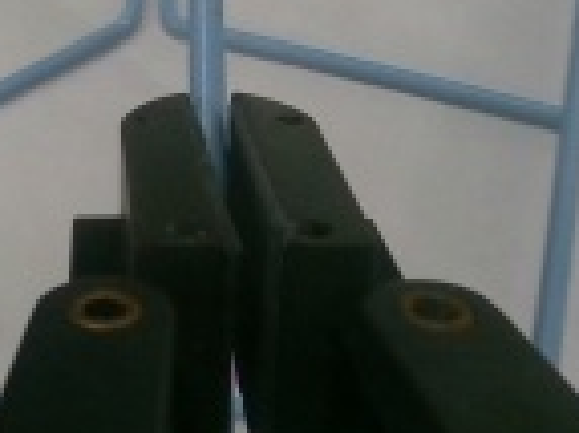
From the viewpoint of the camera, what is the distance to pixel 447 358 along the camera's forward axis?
7.1 centimetres

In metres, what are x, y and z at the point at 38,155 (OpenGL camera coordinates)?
(-0.066, 0.016, -0.223)

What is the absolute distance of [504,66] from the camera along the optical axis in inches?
8.44

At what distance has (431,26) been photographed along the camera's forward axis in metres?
0.221

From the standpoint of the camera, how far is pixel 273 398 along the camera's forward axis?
0.265 ft

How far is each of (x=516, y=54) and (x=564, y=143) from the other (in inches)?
0.97

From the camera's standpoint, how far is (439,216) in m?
0.203

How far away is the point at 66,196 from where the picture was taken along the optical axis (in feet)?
0.715

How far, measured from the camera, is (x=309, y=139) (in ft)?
0.321

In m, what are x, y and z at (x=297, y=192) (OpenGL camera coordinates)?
(0.000, 0.002, -0.086)

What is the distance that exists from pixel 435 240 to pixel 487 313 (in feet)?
0.411

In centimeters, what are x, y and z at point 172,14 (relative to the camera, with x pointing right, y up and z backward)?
(-3.1, 5.4, -22.9)

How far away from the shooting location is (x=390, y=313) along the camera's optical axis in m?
0.075

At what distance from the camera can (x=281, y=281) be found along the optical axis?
78 millimetres
